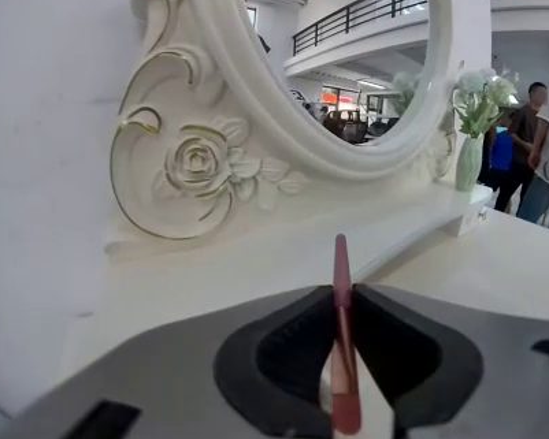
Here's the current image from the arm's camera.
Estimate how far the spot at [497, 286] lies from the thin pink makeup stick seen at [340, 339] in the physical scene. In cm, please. About 32.6 centimetres
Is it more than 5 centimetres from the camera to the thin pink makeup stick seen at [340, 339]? Yes
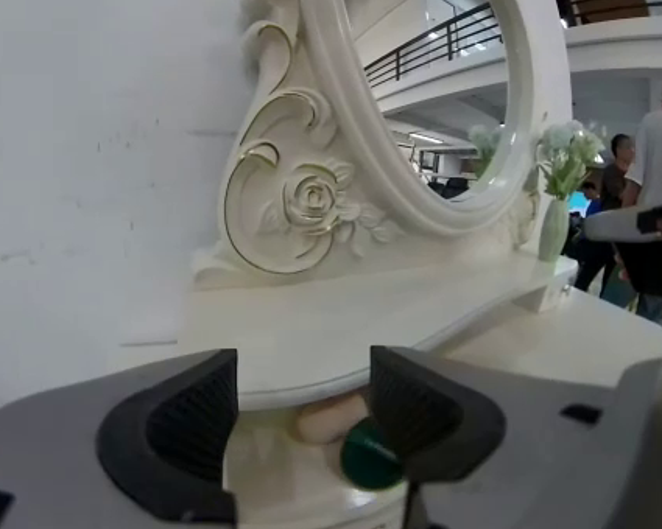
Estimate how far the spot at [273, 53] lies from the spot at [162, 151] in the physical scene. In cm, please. About 15.1 centimetres
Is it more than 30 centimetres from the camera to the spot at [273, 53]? No
